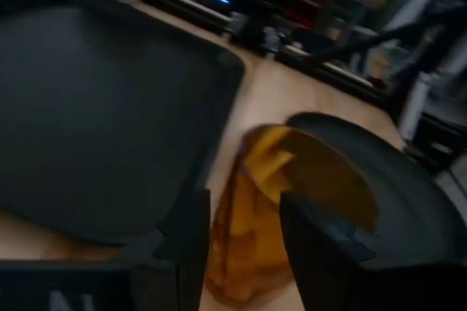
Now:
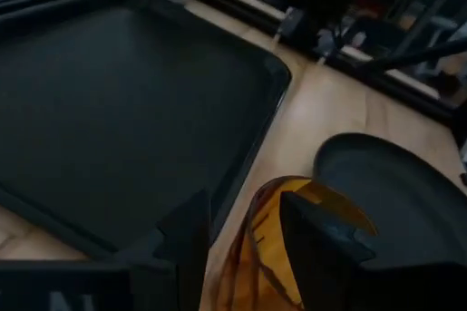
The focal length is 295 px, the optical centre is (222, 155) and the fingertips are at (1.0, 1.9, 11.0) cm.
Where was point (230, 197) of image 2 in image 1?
[200, 182]
